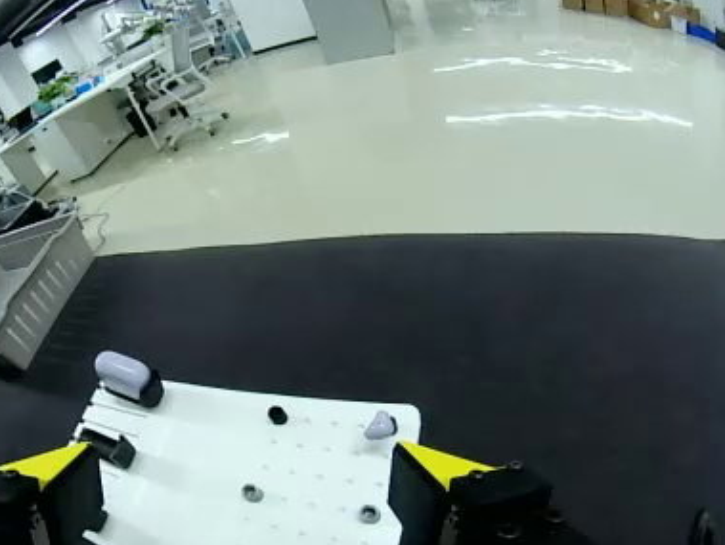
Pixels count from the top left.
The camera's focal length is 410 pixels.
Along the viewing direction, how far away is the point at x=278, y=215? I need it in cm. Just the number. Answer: 188.2
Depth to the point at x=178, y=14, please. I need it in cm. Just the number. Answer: 362.7
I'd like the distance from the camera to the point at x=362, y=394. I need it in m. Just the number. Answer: 0.286
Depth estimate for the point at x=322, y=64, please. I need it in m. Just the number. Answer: 3.680
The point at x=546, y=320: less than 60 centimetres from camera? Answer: Yes.
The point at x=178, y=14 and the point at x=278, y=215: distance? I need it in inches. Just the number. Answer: 141.8
